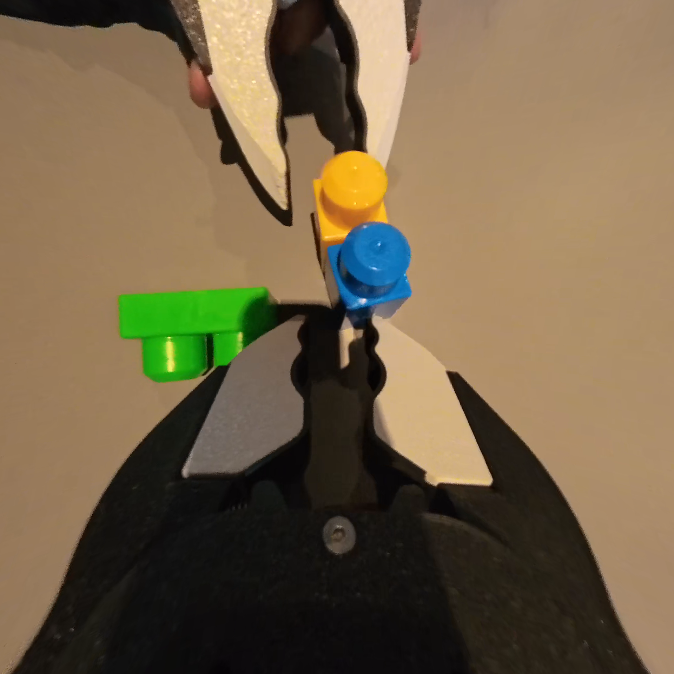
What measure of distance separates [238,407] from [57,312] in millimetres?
146

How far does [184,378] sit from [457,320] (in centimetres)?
14.6

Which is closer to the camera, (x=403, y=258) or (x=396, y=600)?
(x=396, y=600)

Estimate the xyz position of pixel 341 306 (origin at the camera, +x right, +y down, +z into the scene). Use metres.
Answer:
(0.002, -0.014, 0.131)

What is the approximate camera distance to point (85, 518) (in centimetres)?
13.4

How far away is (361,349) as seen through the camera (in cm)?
15.7

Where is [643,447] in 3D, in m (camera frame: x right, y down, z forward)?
(0.167, 0.060, 0.154)

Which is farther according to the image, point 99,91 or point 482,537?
point 99,91

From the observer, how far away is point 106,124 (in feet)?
0.568

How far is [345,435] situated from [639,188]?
0.813 feet

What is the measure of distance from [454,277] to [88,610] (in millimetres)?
182

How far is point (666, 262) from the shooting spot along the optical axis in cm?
17.6

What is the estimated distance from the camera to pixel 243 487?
6.2cm

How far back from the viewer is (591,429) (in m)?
0.155

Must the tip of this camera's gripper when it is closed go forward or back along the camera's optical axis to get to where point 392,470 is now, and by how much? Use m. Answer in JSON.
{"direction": "back", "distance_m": 0.074}

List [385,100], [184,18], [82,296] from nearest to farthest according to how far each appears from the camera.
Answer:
[184,18] < [385,100] < [82,296]

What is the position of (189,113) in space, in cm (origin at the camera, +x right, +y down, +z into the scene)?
(-9.3, -14.1, 17.8)

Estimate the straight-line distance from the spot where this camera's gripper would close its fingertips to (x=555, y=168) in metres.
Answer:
0.180

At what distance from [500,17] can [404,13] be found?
16.8 cm

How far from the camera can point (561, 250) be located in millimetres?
175

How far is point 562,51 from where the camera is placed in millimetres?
204

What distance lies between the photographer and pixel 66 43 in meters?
0.182

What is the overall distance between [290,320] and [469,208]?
5.48 inches

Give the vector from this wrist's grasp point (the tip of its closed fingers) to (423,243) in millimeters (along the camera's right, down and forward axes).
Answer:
(53, -46, 28)

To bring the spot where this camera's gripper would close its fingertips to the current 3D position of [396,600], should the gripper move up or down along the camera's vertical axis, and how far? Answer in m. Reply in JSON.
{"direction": "down", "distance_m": 0.049}

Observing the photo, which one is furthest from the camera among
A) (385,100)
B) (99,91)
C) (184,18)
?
(99,91)
